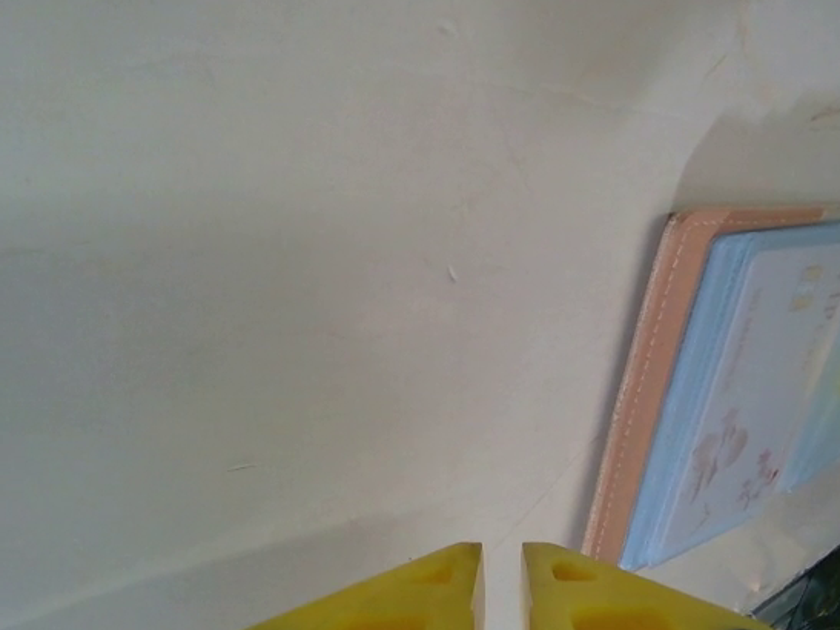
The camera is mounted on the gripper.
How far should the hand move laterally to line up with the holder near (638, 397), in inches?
Right 1.3 in
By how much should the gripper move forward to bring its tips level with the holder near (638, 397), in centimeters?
5.3 cm
